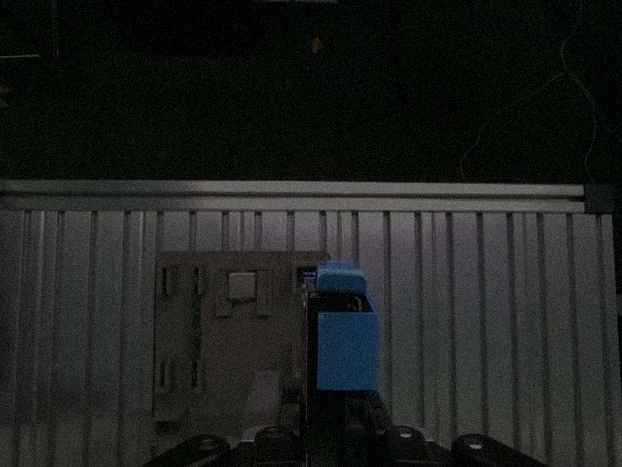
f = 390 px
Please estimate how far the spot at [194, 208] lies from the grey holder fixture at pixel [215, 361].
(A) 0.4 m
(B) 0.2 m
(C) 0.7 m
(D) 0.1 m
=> B
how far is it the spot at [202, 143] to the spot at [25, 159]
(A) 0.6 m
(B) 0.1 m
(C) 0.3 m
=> A
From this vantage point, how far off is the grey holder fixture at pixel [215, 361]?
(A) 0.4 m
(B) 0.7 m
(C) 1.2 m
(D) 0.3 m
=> A
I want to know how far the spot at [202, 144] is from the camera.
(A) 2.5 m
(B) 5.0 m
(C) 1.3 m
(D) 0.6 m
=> C
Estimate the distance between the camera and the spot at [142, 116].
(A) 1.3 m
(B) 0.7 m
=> A
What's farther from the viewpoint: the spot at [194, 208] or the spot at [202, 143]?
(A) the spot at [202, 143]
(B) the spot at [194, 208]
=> A
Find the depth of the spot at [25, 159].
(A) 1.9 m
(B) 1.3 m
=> B
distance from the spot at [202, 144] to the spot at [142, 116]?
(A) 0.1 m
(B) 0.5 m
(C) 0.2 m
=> C
